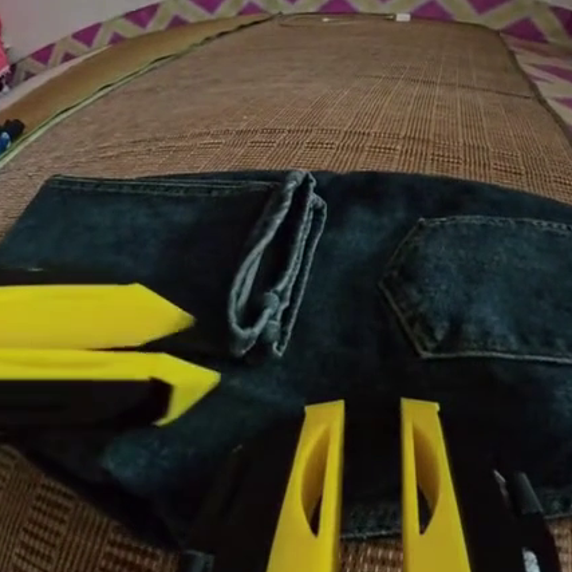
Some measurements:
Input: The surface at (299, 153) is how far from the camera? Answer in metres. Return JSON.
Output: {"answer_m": 0.480}
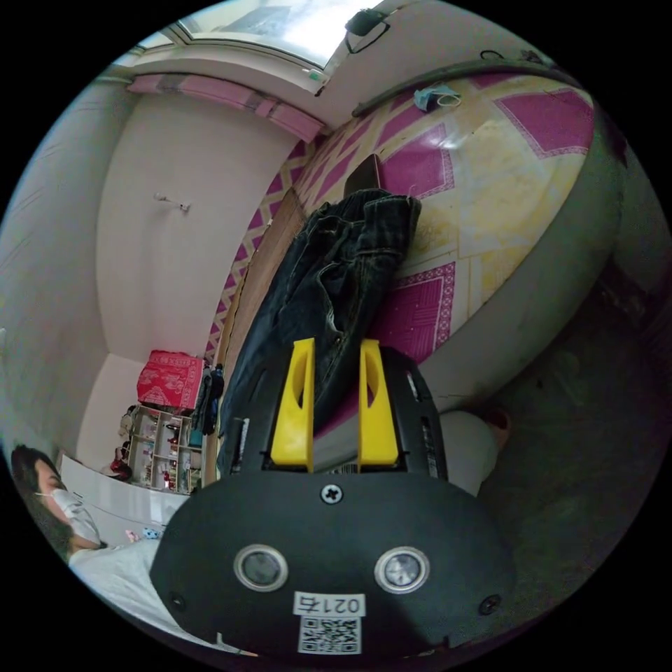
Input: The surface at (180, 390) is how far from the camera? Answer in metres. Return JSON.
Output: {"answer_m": 2.849}
